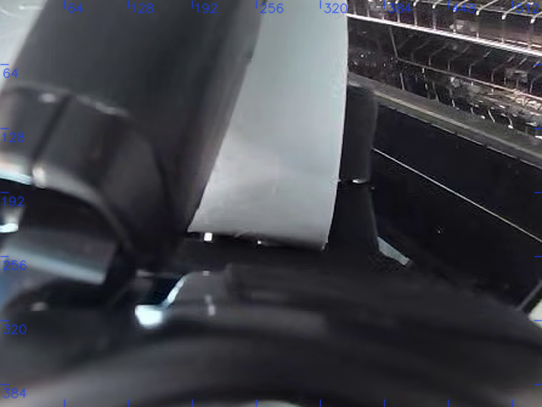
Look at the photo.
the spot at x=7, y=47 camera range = 3.4 inches
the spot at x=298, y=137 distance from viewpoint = 3.2 inches
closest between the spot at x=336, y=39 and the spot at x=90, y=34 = the spot at x=90, y=34
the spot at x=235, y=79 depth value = 2.7 inches
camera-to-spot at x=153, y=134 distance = 2.0 inches
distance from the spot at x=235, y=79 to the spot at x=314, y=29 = 1.1 inches
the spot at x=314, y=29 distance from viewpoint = 3.3 inches
